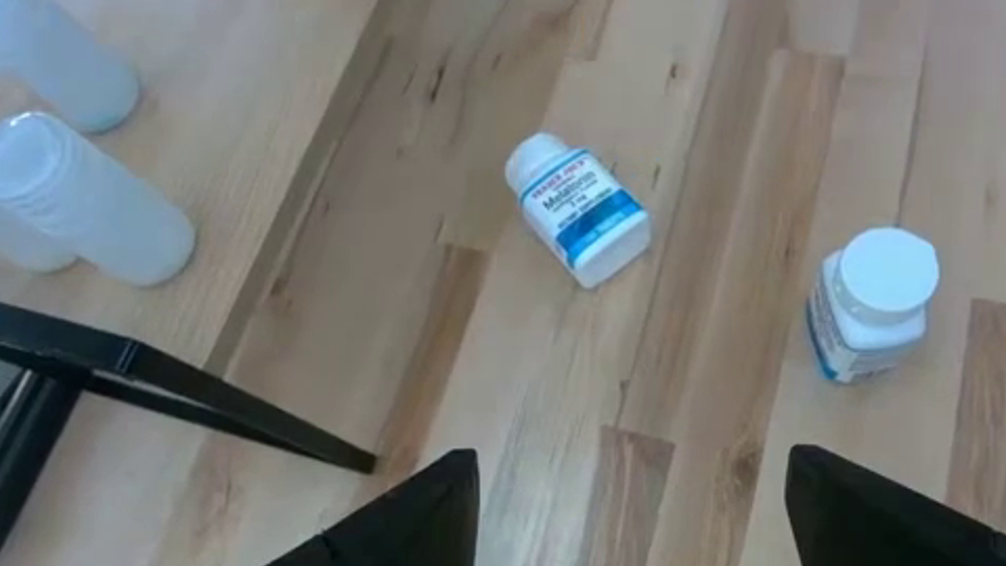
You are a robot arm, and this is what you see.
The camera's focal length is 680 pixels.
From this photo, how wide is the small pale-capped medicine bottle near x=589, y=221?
5.1 cm.
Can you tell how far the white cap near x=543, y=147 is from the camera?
38.1 cm.
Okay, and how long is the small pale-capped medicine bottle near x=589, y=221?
9.0 cm.
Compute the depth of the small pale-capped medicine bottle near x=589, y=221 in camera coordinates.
36.0 cm.
